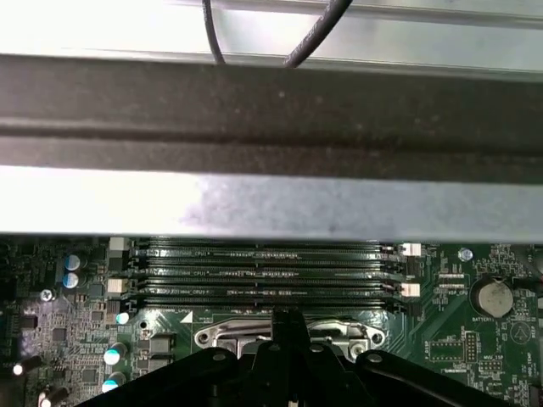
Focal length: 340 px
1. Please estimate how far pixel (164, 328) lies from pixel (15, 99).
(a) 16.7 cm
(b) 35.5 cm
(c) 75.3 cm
a
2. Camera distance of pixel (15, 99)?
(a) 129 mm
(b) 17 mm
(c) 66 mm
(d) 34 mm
d
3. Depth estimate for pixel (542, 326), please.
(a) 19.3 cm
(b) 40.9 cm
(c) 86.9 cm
a
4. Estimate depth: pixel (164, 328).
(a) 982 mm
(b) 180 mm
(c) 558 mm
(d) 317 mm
b
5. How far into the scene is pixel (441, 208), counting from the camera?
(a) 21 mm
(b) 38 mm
b
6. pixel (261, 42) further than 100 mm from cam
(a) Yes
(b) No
a
